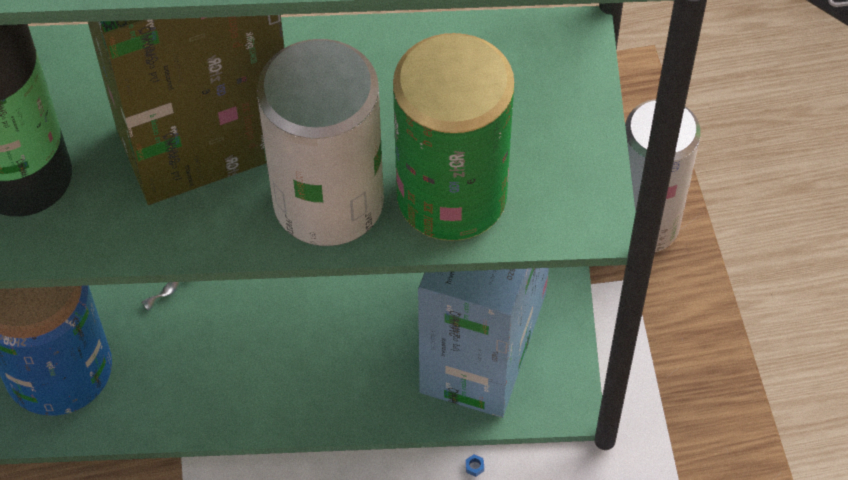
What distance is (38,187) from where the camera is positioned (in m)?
1.063

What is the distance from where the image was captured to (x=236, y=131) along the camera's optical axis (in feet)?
3.473

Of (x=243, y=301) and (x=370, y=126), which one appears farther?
(x=243, y=301)

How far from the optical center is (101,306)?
4.380ft

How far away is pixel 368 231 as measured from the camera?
1075mm

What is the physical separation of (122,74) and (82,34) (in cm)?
19.1

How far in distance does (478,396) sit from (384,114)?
0.818 ft

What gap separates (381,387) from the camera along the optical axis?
130.0 centimetres

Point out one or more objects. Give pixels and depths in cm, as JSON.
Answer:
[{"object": "jar", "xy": [52, 348], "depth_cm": 120.3}]

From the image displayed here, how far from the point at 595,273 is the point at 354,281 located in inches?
7.12

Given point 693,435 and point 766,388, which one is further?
point 766,388

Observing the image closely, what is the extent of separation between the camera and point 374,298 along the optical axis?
1337 millimetres

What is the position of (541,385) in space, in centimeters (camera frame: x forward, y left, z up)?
(130.0, -8.4, -10.4)

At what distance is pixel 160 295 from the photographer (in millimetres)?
1330

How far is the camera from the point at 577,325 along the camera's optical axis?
1325 millimetres

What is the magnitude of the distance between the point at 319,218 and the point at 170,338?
1.052ft

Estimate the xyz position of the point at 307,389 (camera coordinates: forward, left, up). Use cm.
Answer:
(129.9, 8.4, -10.7)

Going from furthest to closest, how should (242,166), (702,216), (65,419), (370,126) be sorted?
(702,216) > (65,419) > (242,166) > (370,126)
